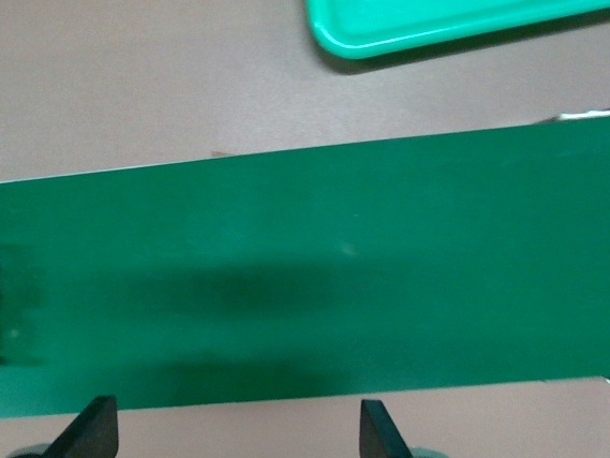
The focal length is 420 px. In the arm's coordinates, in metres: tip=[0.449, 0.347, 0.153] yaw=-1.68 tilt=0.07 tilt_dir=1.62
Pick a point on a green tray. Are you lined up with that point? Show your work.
Green tray: at (356, 29)
Where the gripper would land: (259, 342)
Gap right in the image ≈ 0.064 m
Gap up in the image ≈ 0.200 m
Image right, in the arm's axes = (cos(yaw), sin(yaw)) = (cos(-1.68), sin(-1.68)) = (-0.109, -0.994)
Image up, in the arm's axes = (-sin(yaw), cos(yaw)) = (0.994, -0.109)
Move = gap right × image right + gap up × image up = 0.064 × (-0.109, -0.994) + 0.200 × (0.994, -0.109) = (0.192, -0.085) m
Target = tip + move = (0.449, 0.347) + (0.192, -0.085) = (0.641, 0.262) m
Length of the move = √(0.192² + (-0.085)²) = 0.210 m
Lined up (within 0.02 m)? 0.210 ≥ 0.02, so no
